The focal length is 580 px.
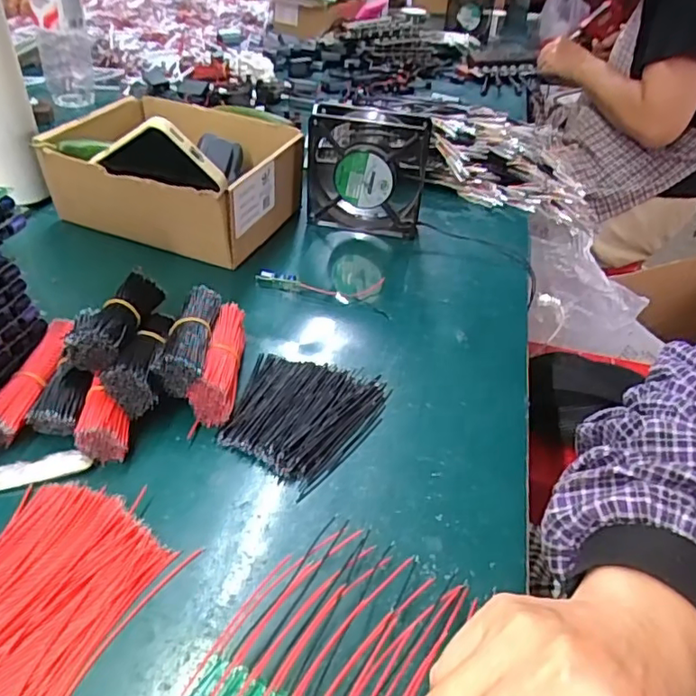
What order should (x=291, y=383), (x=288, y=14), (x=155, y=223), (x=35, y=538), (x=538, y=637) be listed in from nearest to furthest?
(x=538, y=637) → (x=35, y=538) → (x=291, y=383) → (x=155, y=223) → (x=288, y=14)

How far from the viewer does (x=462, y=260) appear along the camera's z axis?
597 mm

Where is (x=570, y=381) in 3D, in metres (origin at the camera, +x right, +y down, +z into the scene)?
(0.261, 0.040, 0.678)

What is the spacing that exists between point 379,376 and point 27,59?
3.236 ft

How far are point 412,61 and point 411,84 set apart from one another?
0.328 feet

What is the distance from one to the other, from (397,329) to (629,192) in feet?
2.488

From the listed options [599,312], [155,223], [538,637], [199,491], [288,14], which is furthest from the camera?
[288,14]

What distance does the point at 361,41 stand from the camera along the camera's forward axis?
1.152m

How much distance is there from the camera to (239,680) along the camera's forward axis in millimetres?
264

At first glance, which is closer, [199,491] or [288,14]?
[199,491]

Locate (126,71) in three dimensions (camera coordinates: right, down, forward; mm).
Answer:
(-387, -483, 1010)

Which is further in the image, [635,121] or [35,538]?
[635,121]

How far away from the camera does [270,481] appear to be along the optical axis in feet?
1.204

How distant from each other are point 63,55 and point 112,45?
15.3 centimetres

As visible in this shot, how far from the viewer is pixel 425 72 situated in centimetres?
115.4

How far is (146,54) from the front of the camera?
3.463ft

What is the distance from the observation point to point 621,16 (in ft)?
3.829

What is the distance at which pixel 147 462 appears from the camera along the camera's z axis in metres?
0.372

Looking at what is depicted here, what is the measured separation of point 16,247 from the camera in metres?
0.615

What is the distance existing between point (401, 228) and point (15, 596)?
1.540 feet

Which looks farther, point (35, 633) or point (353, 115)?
point (353, 115)

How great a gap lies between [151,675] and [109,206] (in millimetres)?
426

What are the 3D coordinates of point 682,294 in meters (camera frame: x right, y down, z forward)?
(0.645, -0.104, 1.116)
